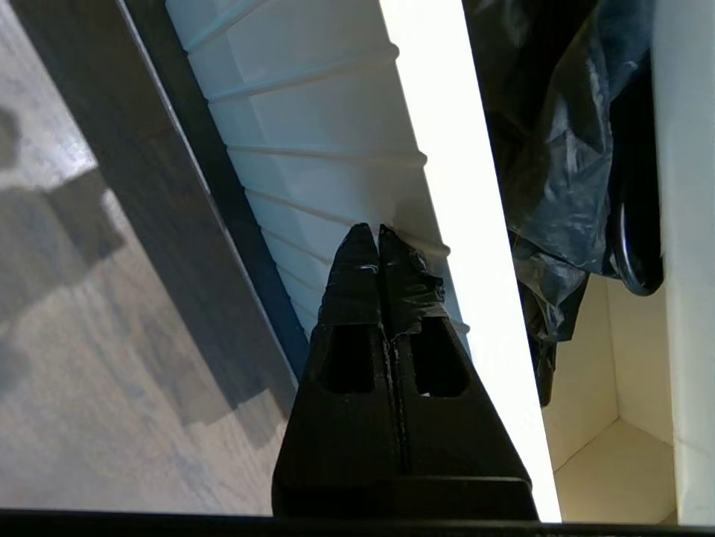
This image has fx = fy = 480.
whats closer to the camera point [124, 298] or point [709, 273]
point [709, 273]
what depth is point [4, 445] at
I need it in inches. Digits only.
17.2
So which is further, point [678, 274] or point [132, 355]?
point [132, 355]
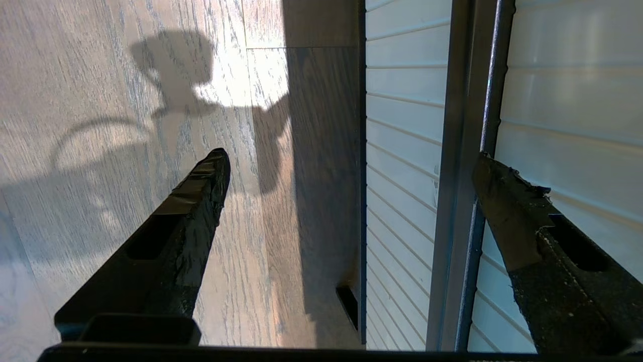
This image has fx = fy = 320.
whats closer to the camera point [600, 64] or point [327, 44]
point [600, 64]
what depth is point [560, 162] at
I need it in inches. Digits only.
4.4
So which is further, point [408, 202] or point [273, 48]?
point [273, 48]
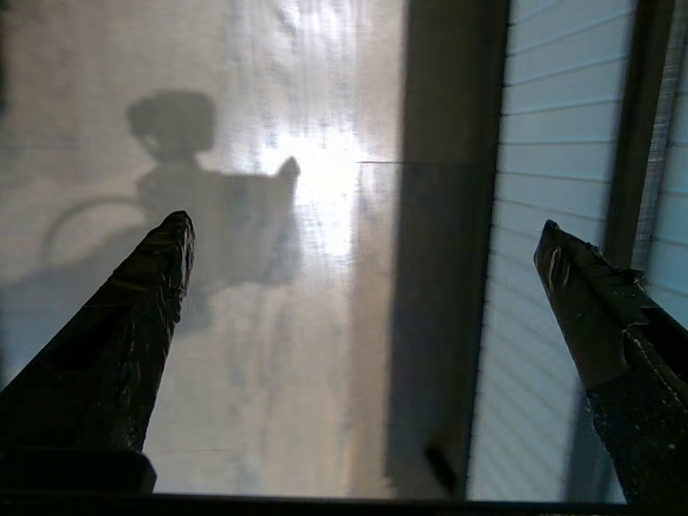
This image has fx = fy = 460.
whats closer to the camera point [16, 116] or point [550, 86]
point [550, 86]
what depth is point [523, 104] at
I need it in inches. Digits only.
13.2
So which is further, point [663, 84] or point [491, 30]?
point [491, 30]
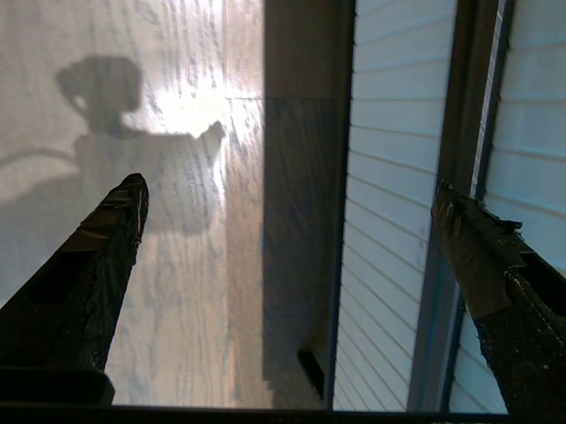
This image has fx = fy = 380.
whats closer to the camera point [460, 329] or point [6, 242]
point [460, 329]
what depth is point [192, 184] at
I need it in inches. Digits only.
16.4
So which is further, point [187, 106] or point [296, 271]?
point [296, 271]
